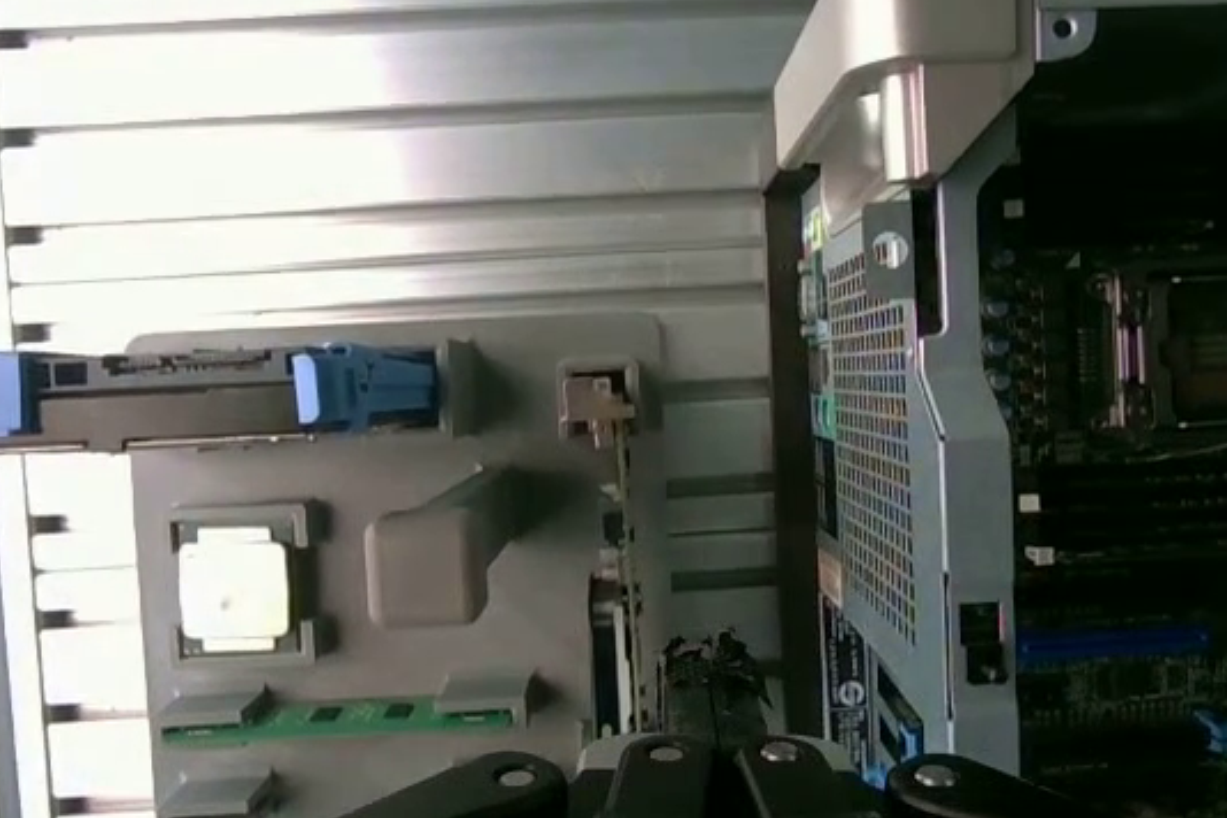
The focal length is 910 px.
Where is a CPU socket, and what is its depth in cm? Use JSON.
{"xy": [1209, 332], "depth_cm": 36.2}
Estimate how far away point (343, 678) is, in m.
0.373
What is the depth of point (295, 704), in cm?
36.9
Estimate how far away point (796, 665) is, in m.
0.371
